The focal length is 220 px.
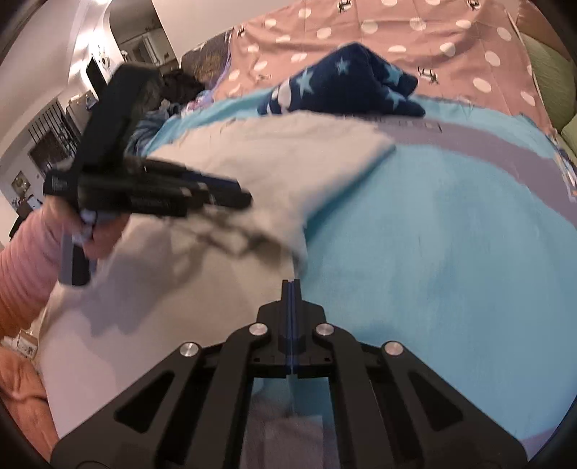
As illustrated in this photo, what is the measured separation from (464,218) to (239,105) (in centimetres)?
65.7

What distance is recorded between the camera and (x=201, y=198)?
0.140 metres

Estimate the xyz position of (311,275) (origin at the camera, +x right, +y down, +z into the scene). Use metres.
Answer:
(0.016, 0.028, 0.136)

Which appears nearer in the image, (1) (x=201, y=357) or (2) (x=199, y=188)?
(1) (x=201, y=357)

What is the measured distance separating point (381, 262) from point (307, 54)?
0.911 m

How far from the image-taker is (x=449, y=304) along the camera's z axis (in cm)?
9.8

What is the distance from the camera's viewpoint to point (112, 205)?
0.311 ft

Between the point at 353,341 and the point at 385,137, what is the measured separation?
0.202m

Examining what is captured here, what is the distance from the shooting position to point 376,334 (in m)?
0.101

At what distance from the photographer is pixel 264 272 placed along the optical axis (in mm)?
139

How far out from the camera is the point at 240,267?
0.144m

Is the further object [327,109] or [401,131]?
[327,109]

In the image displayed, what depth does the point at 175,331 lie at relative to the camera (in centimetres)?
11.9

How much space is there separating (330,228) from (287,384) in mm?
107

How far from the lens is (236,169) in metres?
0.220

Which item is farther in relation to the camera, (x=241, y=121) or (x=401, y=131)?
(x=241, y=121)

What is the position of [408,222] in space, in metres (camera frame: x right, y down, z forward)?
(0.086, -0.006, 0.140)
